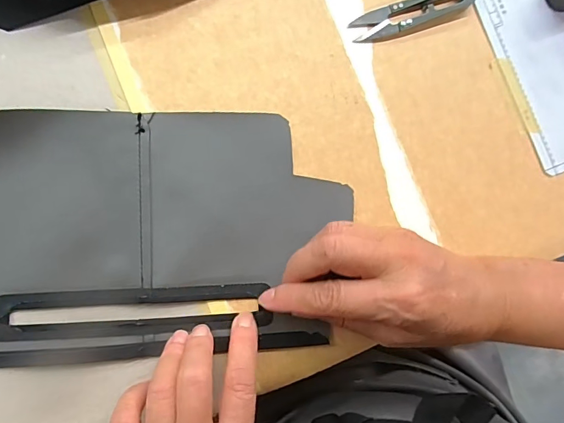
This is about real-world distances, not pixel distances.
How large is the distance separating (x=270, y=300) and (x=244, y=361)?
0.041 meters

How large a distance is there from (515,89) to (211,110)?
0.241m

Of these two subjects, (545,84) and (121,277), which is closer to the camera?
(121,277)

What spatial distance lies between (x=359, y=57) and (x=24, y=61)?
239 mm

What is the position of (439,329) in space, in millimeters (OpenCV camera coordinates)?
(90, 69, 250)

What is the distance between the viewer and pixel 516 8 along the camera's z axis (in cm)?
34.9

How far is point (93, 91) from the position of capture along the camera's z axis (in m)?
0.273

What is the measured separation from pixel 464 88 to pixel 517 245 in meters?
0.127

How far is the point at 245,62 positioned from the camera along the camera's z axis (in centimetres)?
29.9

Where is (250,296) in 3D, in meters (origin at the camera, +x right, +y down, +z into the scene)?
(-0.023, 0.058, 0.283)

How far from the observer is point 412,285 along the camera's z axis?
23.6 cm

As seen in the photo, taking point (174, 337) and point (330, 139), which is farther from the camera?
point (330, 139)

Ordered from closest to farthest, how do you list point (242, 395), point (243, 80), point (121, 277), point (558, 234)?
point (242, 395)
point (121, 277)
point (243, 80)
point (558, 234)

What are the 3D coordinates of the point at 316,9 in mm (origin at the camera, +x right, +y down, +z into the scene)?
(25, -153, 315)

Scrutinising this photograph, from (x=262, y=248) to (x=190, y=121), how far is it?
0.103 metres

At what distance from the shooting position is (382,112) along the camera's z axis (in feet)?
1.046

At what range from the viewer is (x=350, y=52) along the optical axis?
317 mm

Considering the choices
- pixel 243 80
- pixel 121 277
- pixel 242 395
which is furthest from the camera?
pixel 243 80

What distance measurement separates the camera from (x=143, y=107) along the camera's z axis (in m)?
0.279

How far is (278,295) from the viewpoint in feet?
0.863

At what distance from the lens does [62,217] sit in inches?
10.09

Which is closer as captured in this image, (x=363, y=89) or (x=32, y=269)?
(x=32, y=269)

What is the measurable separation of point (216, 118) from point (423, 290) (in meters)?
0.175
